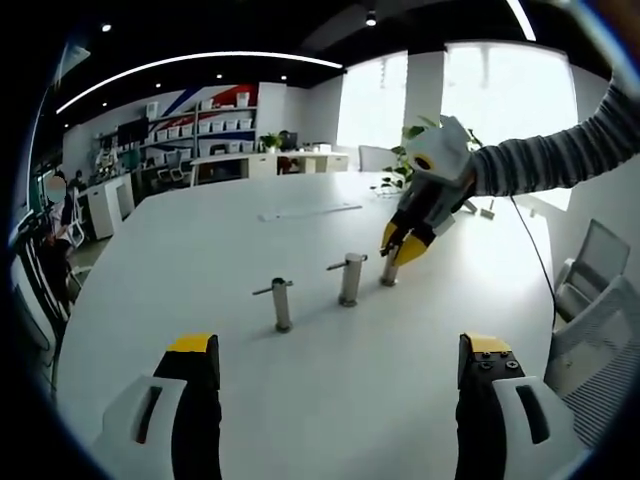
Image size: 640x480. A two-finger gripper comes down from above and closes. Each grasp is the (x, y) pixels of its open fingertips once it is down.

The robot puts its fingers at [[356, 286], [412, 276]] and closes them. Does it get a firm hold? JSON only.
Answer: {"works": false, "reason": "finger_hits_object"}

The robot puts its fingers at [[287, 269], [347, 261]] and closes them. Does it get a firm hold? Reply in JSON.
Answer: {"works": false, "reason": "misses"}

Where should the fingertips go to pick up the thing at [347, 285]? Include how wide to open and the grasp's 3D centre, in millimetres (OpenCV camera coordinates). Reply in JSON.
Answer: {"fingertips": [[314, 278], [378, 281]], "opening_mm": 74, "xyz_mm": [14, 41, 239]}

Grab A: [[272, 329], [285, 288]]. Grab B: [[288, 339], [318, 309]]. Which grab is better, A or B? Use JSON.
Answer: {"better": "A", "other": "misses"}

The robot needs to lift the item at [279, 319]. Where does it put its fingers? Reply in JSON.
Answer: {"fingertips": [[264, 322], [295, 297]]}

